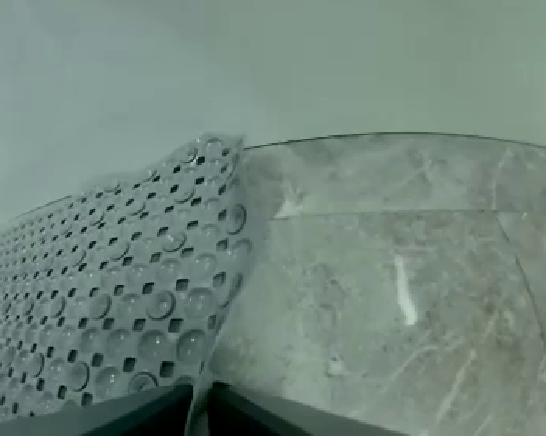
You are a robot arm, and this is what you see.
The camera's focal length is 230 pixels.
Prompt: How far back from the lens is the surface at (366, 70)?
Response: 8.6 in

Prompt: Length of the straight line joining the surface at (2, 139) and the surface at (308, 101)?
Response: 17.2 in

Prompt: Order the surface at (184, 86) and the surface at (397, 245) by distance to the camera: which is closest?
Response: The surface at (397, 245)

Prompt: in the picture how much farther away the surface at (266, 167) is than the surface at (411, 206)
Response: 2.2 in

